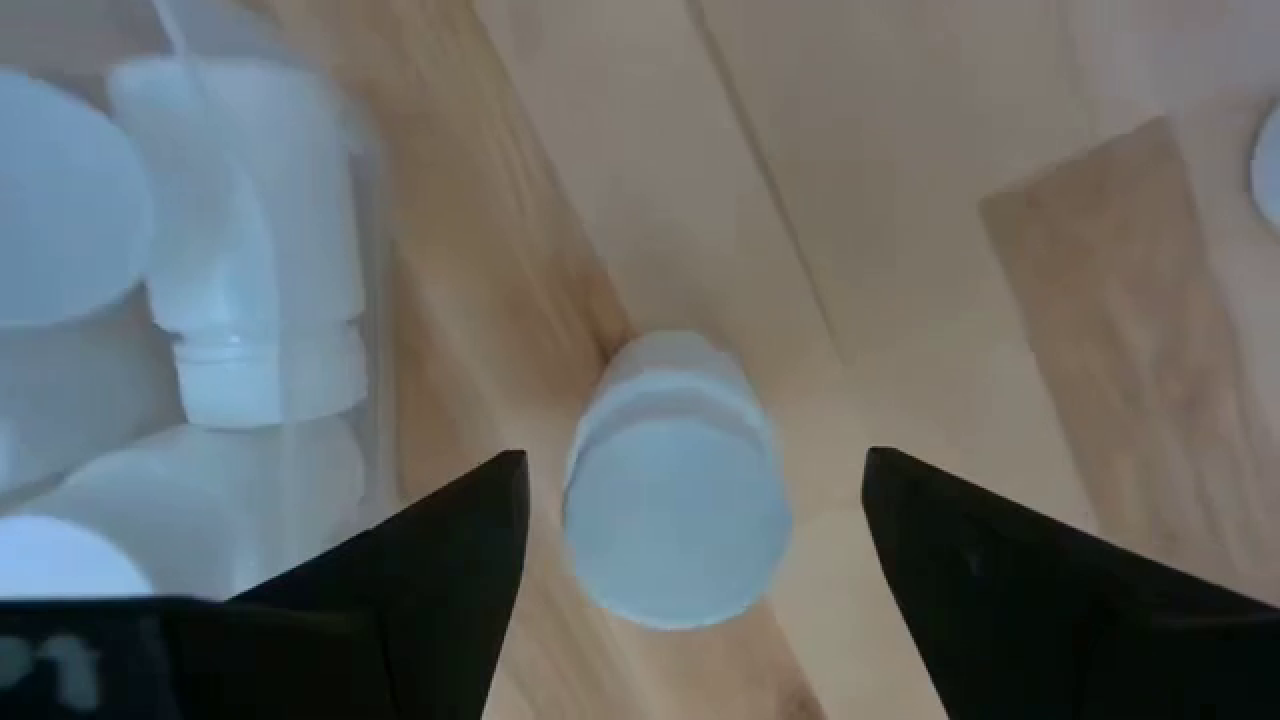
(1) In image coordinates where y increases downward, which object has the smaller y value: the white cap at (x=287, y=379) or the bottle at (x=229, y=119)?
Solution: The bottle.
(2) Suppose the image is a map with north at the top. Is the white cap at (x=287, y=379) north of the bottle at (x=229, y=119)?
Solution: No.
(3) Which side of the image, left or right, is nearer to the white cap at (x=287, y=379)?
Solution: Left.
